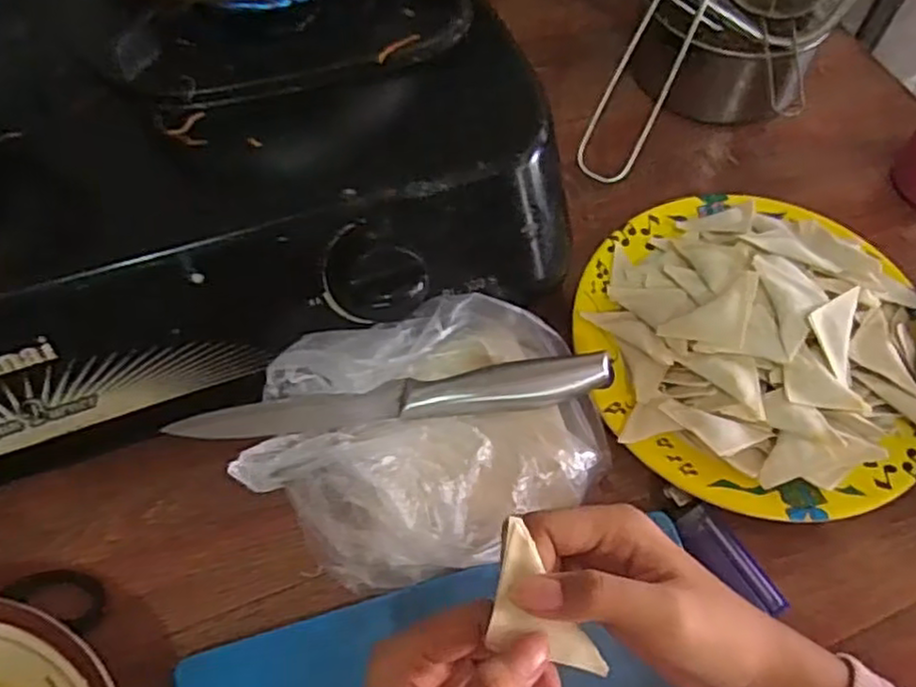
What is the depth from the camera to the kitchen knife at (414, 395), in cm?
35.8
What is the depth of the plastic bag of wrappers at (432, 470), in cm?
34.3
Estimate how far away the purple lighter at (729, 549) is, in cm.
35.6
